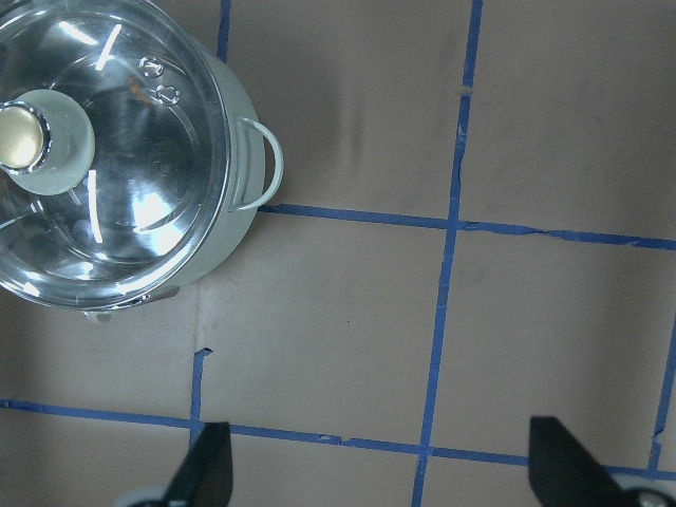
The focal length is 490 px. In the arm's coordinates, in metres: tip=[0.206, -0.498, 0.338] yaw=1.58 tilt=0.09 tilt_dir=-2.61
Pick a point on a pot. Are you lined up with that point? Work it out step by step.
Pot: at (132, 134)
Where the gripper would land: (367, 297)
Offset right in the image ≈ -0.201 m
Offset up in the image ≈ 0.156 m
Image right, in the arm's axes = (cos(yaw), sin(yaw)) = (cos(1.58), sin(1.58)) = (-0.009, 1.000)
Image up, in the arm's axes = (-sin(yaw), cos(yaw)) = (-1.000, -0.009)
Move = offset right × image right + offset up × image up = -0.201 × (-0.009, 1.000) + 0.156 × (-1.000, -0.009) = (-0.154, -0.202) m
Goal = tip + move = (0.206, -0.498) + (-0.154, -0.202) = (0.052, -0.700) m
Length of the move = √((-0.154)² + (-0.202)²) = 0.254 m
Lined up (within 0.02 m)? 0.254 ≥ 0.02, so no
